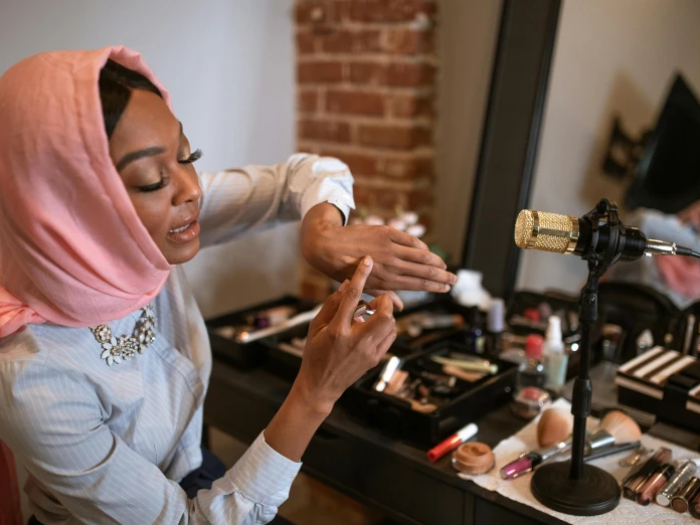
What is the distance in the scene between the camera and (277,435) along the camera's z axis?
2.48ft

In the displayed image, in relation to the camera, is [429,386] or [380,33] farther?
[380,33]

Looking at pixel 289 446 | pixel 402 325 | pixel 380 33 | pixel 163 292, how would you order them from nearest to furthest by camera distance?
1. pixel 289 446
2. pixel 163 292
3. pixel 402 325
4. pixel 380 33

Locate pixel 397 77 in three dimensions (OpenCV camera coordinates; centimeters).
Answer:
(11, -44, 157)

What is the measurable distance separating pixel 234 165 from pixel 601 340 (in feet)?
2.97

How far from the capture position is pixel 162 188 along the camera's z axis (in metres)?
0.73

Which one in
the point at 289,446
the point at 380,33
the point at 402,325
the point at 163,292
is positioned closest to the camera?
the point at 289,446

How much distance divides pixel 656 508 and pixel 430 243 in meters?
0.92

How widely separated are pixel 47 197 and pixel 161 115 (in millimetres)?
147

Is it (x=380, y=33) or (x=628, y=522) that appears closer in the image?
(x=628, y=522)

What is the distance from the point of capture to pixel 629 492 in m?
0.84

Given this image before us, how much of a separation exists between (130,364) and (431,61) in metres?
1.08

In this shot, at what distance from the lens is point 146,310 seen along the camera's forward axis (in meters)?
0.91

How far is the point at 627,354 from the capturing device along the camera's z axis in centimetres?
122

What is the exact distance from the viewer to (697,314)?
1153 millimetres

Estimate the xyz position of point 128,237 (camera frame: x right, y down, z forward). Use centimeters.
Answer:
(-24, -3, 71)

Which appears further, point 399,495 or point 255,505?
point 399,495

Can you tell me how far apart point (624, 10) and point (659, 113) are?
0.75ft

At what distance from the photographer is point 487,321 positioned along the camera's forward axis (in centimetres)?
127

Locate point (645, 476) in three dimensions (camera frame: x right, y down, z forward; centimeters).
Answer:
(39, 28, 86)

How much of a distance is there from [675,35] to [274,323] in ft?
3.30

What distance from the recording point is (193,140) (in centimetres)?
148

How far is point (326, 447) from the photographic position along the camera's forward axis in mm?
1079
